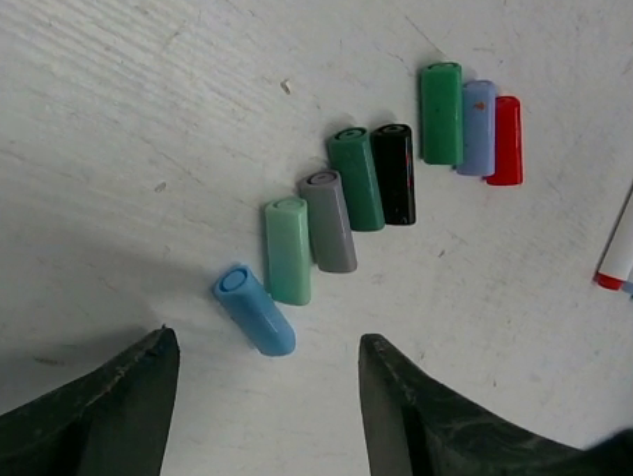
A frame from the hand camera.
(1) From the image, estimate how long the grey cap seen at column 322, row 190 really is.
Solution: 30 millimeters or so.
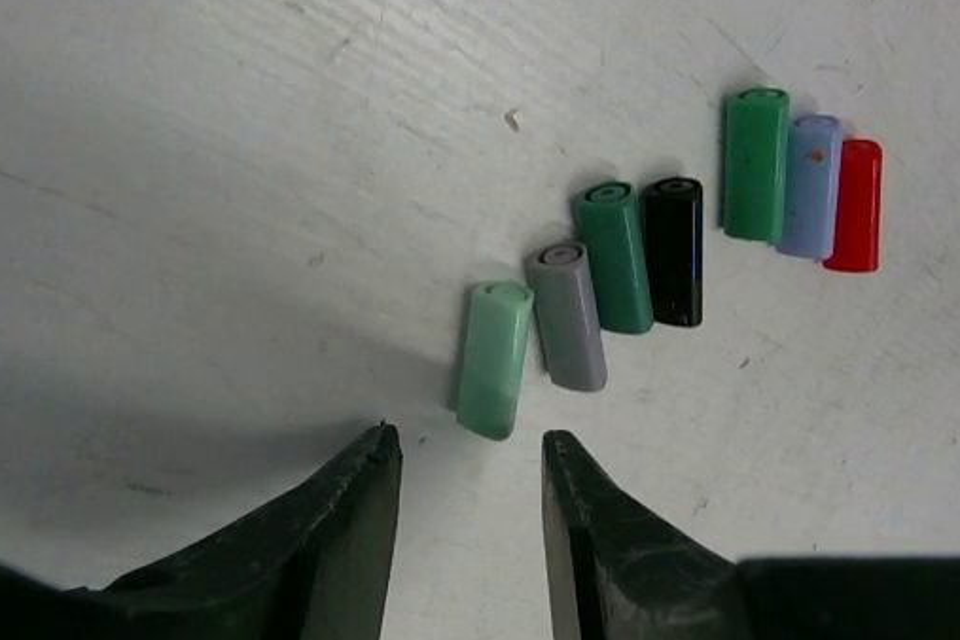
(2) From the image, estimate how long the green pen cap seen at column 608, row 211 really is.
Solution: 30 millimeters or so.
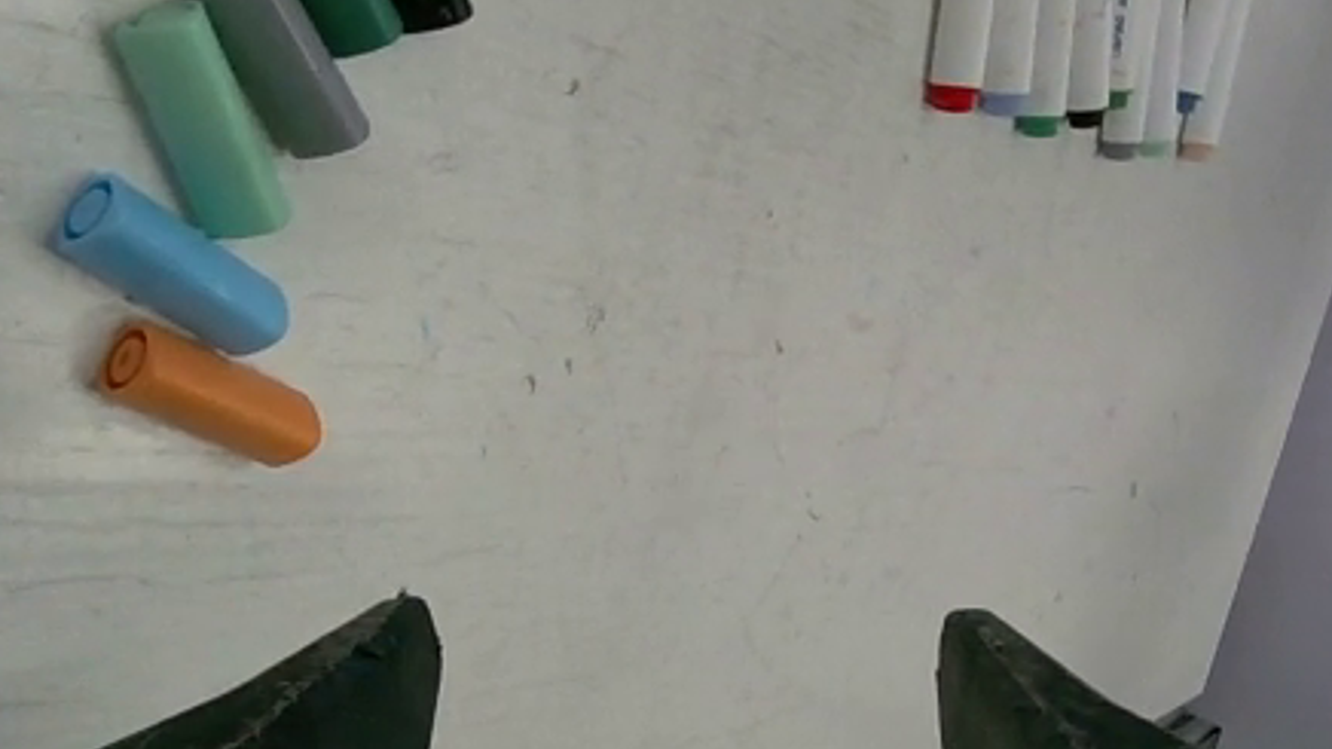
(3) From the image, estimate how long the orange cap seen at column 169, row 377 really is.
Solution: 31 millimeters or so.
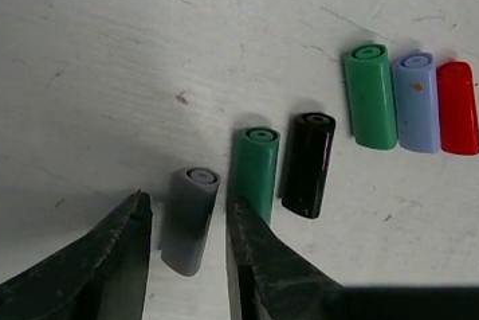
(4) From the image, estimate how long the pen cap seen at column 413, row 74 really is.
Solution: 31 millimeters or so.
